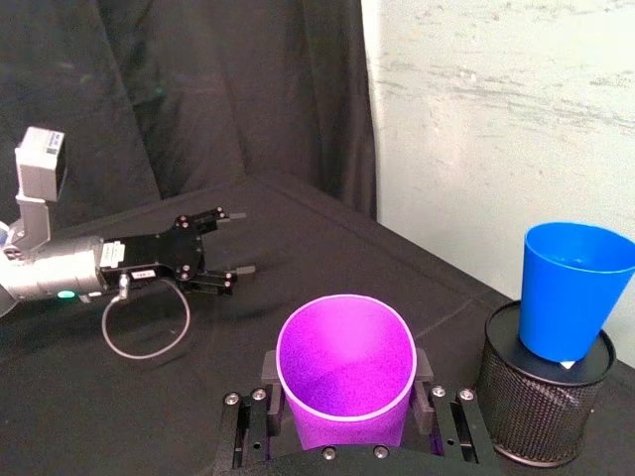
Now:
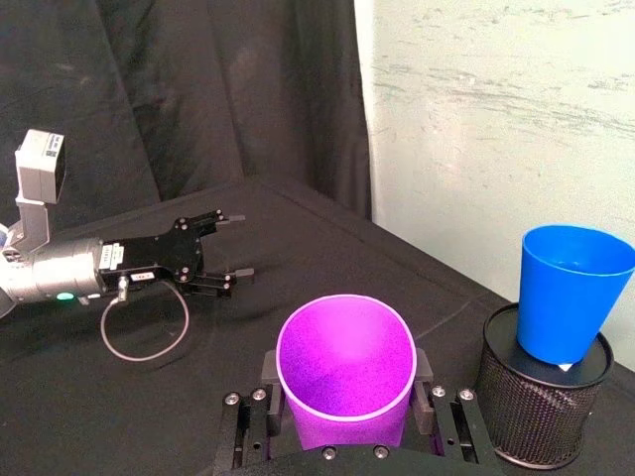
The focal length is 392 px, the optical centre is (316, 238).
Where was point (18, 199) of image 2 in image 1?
[18, 197]
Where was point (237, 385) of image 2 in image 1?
[237, 384]
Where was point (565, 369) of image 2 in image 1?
[567, 366]
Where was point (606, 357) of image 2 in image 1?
[609, 355]
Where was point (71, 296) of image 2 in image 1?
[72, 293]
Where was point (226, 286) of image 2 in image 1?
[227, 283]
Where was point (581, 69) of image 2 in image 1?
[584, 66]
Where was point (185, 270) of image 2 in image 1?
[186, 268]
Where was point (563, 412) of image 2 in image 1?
[564, 409]
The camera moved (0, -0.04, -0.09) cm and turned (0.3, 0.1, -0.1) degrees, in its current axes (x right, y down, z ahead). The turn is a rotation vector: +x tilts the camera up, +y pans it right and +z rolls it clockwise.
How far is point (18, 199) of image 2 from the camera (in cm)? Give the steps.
In image 1: (18, 197)
Lens distortion: small
Without the rotation = (18, 197) rotated by (-0.3, -0.1, 0.1) degrees = (17, 198)
Parallax in x = 17 - 18 = -1 px, too small to triangulate
Depth ~ 29.4 cm
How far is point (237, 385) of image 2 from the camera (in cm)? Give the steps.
In image 1: (237, 384)
Lens distortion: small
Without the rotation = (237, 384) rotated by (-0.3, -0.1, 0.1) degrees = (236, 386)
Parallax in x = 236 - 237 = -1 px, too small to triangulate
Depth ~ 39.0 cm
